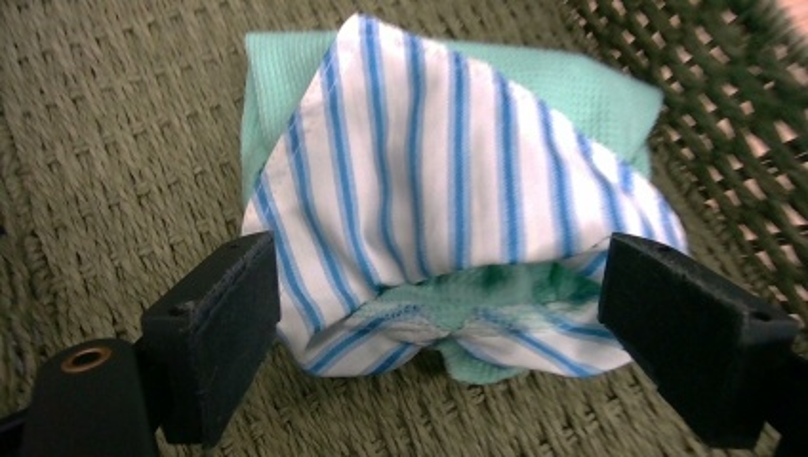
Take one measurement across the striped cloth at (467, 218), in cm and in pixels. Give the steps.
Actual size ≈ 9.3 cm
Edge pixels: (395, 366), (530, 93)
Apparent size = √((530 − 395)² + (366 − 93)²) = 305 px
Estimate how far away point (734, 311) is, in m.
0.063
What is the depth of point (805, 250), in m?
0.149
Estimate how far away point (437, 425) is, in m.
0.147
